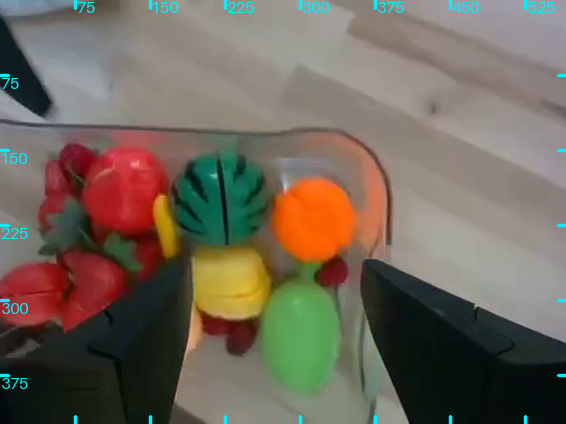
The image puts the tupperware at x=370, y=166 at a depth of 10.5 inches.
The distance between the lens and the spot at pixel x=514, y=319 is 10.2 inches.
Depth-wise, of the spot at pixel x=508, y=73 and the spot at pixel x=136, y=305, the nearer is the spot at pixel x=136, y=305.
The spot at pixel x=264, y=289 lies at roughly 9.9 inches from the camera.
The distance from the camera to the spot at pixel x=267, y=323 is 9.3 inches.
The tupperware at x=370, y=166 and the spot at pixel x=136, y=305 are 8.5 inches apart.
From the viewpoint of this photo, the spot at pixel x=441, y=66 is 10.0 inches away.
